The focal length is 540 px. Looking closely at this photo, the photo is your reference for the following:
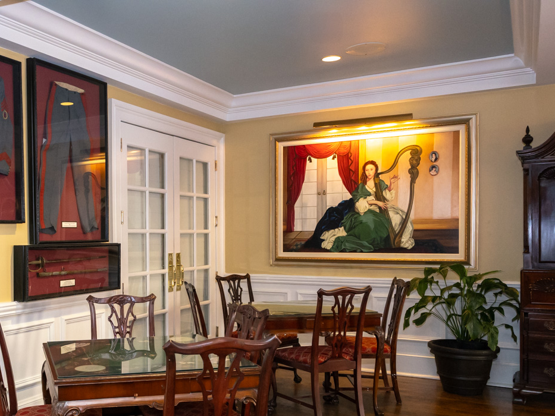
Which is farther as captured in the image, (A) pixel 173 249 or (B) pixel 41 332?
(A) pixel 173 249

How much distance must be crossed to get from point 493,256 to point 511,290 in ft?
1.31

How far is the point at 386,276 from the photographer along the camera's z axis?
5.41 meters

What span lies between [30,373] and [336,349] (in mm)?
2192

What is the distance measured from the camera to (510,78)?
492cm

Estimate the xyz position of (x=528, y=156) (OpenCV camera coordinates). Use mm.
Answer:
(2062, -430, 4587)

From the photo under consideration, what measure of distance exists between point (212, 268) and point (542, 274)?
3245mm

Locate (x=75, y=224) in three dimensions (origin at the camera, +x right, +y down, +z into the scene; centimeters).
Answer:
(-156, 13, 405)

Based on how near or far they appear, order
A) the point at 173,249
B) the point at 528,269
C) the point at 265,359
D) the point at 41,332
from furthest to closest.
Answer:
the point at 173,249 → the point at 528,269 → the point at 41,332 → the point at 265,359

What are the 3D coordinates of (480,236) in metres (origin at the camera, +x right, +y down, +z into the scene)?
(1.86, 0.26, 5.09)

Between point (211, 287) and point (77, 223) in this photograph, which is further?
point (211, 287)

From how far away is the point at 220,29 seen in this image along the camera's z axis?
4.01 metres

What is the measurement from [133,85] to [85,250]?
1492 mm

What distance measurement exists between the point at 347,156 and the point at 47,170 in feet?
9.83

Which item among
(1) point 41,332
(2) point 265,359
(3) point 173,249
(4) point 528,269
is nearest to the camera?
(2) point 265,359

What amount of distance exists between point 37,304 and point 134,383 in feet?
5.76

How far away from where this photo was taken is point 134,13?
367 cm

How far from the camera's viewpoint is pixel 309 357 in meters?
3.88

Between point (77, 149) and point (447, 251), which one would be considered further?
point (447, 251)

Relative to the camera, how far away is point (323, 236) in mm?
5701

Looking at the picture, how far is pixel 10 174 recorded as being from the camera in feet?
11.6

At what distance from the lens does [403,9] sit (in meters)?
3.77

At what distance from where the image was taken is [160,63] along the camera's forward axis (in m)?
4.77
